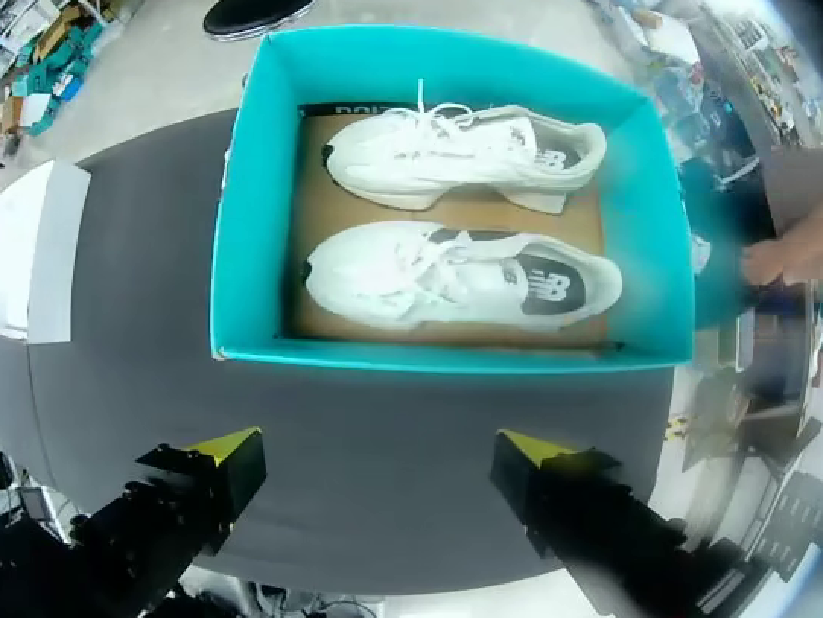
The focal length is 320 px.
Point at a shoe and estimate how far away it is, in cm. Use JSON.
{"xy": [391, 276], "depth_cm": 25.6}
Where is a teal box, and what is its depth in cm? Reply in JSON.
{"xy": [344, 63], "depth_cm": 24.0}
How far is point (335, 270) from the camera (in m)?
0.275
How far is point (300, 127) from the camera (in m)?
0.330
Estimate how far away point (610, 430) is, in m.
0.350
